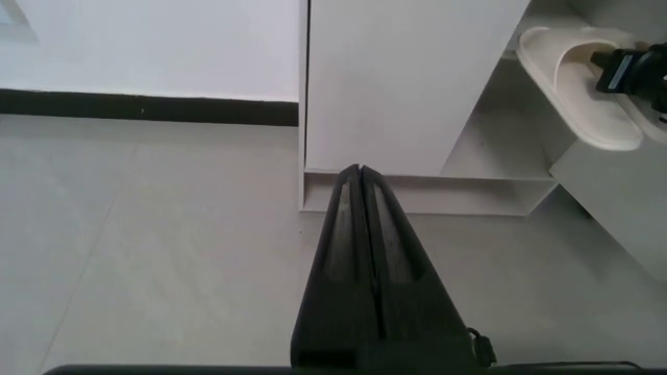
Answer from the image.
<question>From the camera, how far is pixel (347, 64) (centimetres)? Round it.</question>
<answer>49 cm</answer>
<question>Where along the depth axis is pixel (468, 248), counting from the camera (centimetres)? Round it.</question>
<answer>78 cm</answer>
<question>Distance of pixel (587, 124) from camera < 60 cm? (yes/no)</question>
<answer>yes</answer>
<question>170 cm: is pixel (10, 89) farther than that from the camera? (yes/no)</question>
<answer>no</answer>
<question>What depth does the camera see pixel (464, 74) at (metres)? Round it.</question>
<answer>0.51 m</answer>
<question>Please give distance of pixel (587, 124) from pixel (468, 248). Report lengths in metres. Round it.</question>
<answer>0.45 m</answer>
